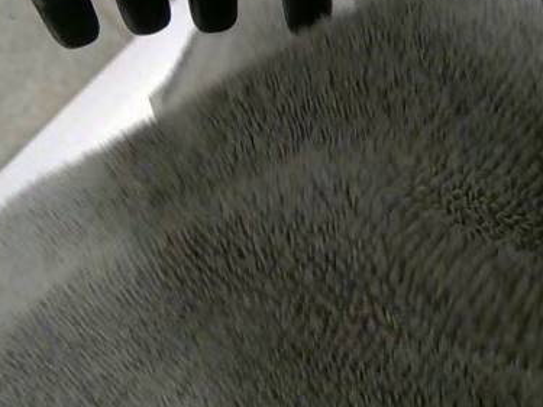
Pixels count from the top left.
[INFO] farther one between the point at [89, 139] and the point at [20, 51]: the point at [20, 51]
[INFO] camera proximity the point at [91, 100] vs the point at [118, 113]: the point at [118, 113]
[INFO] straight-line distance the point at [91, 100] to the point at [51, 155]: 2.8 inches
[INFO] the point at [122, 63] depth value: 21.6 inches
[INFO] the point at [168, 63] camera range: 18.0 inches
